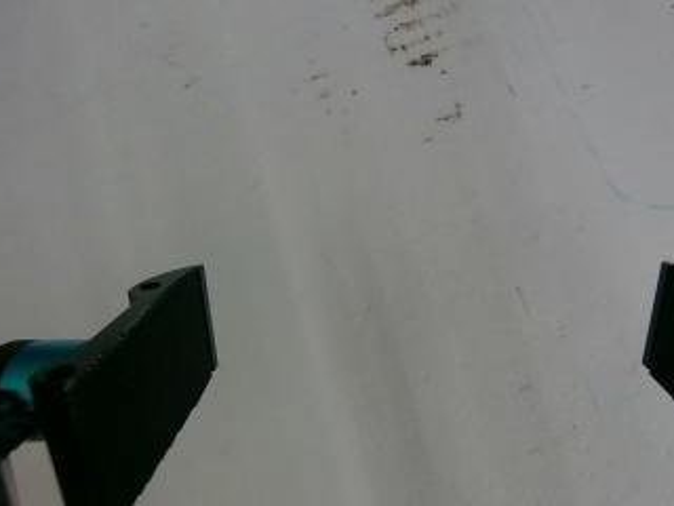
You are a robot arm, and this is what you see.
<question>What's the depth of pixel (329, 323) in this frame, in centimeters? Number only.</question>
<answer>21.3</answer>
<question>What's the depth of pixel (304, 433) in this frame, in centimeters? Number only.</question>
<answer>20.6</answer>
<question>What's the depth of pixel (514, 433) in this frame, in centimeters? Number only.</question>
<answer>20.0</answer>
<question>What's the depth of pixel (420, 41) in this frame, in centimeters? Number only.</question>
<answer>23.5</answer>
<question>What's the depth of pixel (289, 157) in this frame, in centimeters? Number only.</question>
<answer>22.9</answer>
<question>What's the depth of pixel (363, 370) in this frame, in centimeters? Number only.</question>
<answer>20.9</answer>
